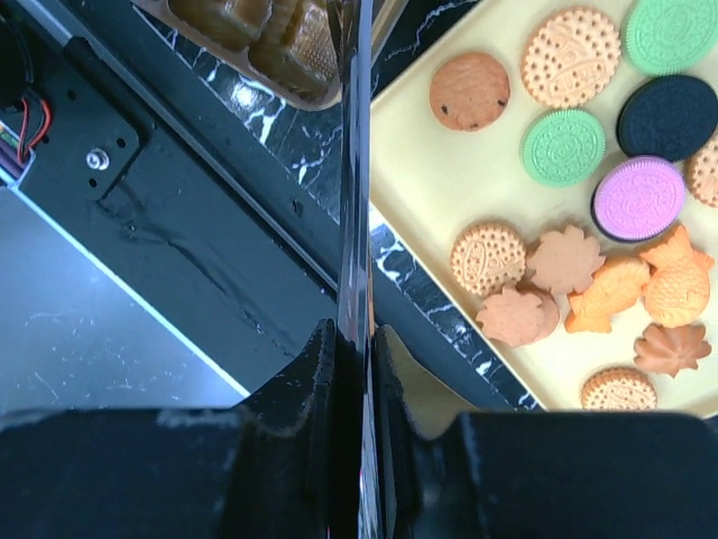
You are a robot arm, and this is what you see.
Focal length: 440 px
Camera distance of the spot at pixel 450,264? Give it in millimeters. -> 285mm
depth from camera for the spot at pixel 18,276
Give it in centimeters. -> 36cm
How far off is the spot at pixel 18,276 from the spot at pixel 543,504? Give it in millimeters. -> 440mm
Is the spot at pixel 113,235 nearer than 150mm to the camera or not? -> No
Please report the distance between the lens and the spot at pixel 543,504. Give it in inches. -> 1in
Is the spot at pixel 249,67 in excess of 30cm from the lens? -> No
